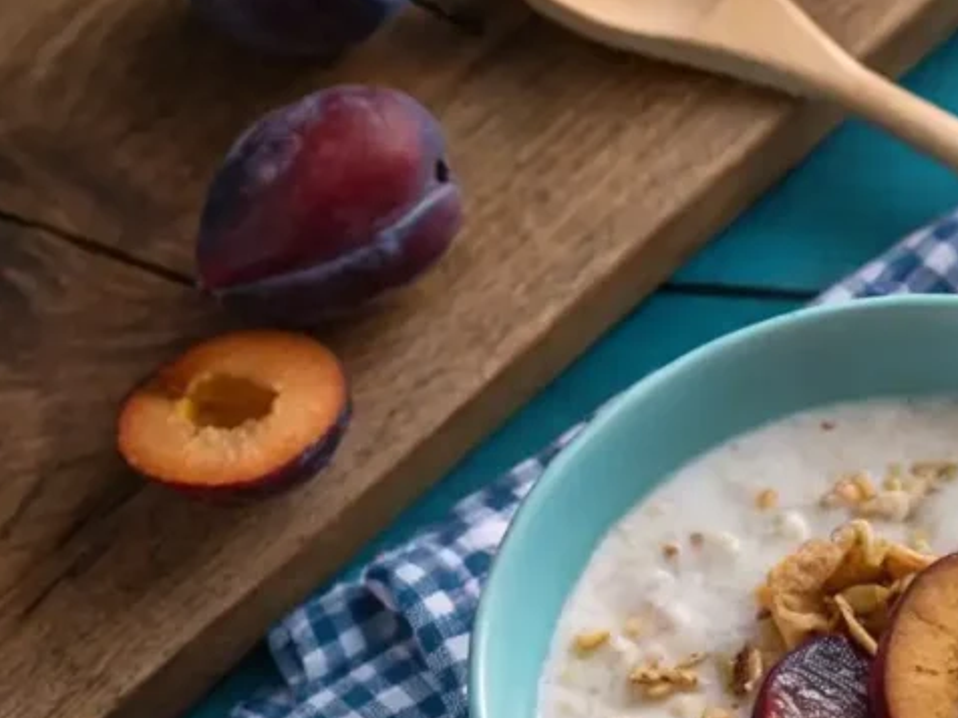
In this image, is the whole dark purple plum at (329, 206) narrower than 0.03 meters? no
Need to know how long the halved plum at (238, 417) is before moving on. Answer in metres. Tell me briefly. close to 0.044 meters
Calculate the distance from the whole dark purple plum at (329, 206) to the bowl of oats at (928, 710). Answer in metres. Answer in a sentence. They're about 0.165 meters apart.
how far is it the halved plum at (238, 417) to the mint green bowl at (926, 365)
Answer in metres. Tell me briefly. 0.138 meters or so.
